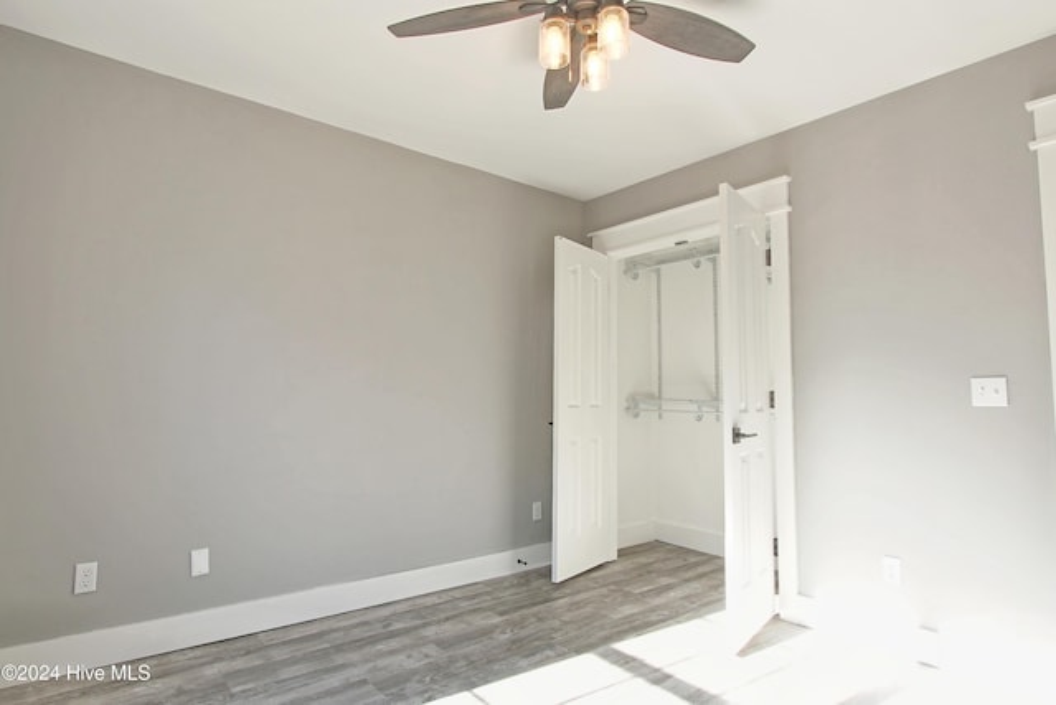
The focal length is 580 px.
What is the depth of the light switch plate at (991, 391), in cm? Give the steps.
Endpoints: (970, 391), (1008, 391)
Real size ≈ 15.4 cm
Size in the image = 1008 − 970 = 38 px
Depth = focal length × real size / size in the image = 580 × 15.4 / 38 = 235.1 cm
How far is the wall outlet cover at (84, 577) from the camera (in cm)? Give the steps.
Endpoints: (85, 562), (85, 594)
Real size ≈ 12.9 cm
Size in the image = 594 − 562 = 32 px
Depth = focal length × real size / size in the image = 580 × 12.9 / 32 = 233.8 cm
